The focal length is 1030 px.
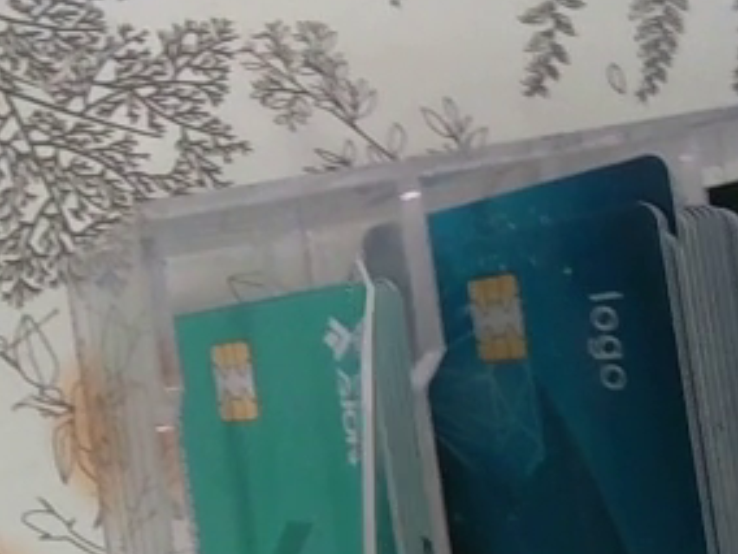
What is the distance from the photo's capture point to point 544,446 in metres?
0.13

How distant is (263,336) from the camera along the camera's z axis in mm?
138

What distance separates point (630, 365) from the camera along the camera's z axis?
0.12m

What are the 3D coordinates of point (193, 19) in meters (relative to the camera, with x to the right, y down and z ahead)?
(-0.030, -0.043, 0.176)

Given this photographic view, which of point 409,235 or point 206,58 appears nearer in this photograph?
point 409,235

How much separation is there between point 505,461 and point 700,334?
0.03m

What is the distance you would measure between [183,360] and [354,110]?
55 mm

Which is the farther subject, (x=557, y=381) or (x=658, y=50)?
(x=658, y=50)

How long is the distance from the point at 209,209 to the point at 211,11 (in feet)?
0.11

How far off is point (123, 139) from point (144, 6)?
23mm

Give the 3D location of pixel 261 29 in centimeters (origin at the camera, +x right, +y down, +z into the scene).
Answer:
(-1.8, -4.2, 17.7)

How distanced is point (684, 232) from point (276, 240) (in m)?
0.08

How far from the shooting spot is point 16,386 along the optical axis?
169 millimetres

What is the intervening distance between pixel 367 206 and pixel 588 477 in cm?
6.8

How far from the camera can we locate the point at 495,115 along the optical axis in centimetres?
17.9

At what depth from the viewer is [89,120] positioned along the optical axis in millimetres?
173

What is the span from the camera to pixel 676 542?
0.380 ft

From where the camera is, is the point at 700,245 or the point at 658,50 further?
the point at 658,50

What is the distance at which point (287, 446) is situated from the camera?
0.14 meters

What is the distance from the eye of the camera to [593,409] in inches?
4.84

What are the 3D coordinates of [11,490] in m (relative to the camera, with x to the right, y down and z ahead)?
(-0.059, 0.035, 0.168)
